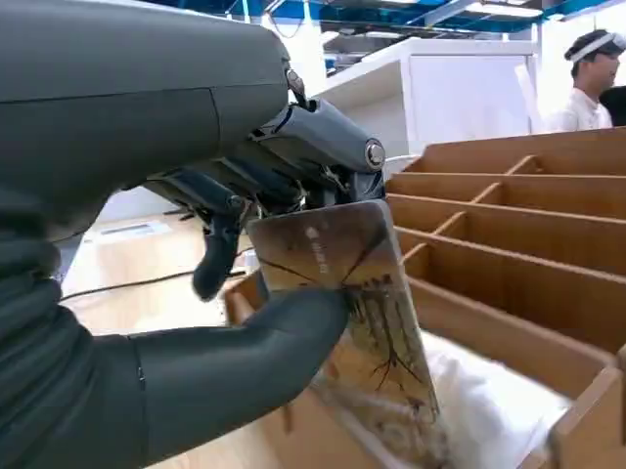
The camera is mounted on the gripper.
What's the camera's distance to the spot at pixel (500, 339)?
11 cm.
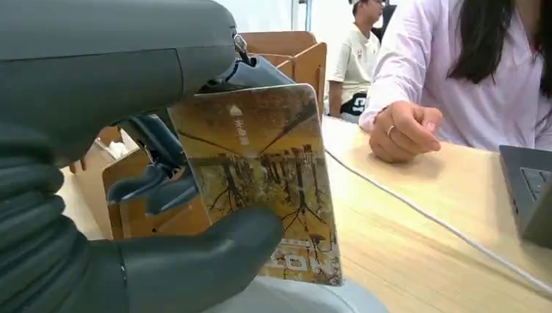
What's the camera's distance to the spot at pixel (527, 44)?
47 cm.
